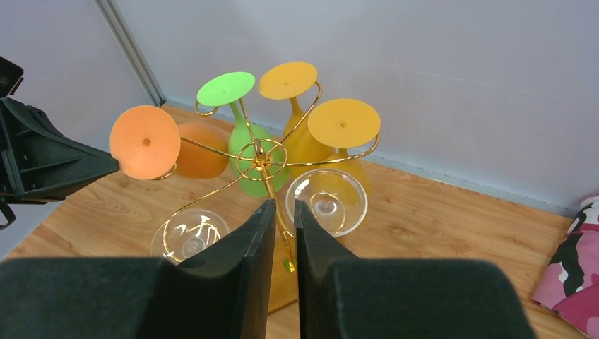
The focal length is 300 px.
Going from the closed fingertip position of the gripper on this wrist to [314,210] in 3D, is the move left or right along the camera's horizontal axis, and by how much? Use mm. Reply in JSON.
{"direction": "right", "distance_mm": 21}

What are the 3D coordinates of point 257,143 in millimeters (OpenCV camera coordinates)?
(-42, -26, 326)

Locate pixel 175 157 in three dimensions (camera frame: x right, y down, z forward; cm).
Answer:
(-12.0, -1.0, 30.0)

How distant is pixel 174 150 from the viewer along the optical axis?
0.301 metres

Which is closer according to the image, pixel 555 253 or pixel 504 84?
pixel 504 84

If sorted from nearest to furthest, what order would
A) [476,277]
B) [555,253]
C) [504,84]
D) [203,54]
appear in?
1. [476,277]
2. [504,84]
3. [555,253]
4. [203,54]

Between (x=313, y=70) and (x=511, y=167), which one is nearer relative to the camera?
(x=313, y=70)

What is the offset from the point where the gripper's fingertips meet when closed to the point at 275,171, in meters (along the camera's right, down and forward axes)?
(-0.018, -0.015, 0.196)

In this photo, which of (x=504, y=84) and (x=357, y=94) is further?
(x=357, y=94)

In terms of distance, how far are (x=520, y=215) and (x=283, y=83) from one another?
1.826 feet

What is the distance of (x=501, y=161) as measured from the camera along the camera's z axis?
0.605 meters

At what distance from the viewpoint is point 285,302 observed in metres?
0.522

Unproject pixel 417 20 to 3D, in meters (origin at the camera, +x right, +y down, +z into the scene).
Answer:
(0.192, -0.233, 0.479)

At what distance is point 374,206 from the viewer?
2.110 ft

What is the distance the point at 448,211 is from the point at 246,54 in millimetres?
549

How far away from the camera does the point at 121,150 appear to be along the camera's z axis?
0.999ft

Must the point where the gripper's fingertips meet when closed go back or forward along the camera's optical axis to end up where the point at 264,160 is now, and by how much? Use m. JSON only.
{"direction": "forward", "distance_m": 0.176}

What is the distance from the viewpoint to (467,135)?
59.4 centimetres

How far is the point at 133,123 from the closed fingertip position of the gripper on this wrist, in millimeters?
228

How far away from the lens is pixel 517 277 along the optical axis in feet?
1.744

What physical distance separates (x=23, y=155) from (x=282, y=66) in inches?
11.38

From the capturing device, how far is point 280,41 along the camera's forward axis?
2.017ft

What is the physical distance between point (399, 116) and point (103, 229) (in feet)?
2.234

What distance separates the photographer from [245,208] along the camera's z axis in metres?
0.665

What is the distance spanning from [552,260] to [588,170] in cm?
17.5

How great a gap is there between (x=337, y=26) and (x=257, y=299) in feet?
1.795

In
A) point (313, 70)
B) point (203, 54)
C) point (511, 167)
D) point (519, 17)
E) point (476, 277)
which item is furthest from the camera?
point (203, 54)
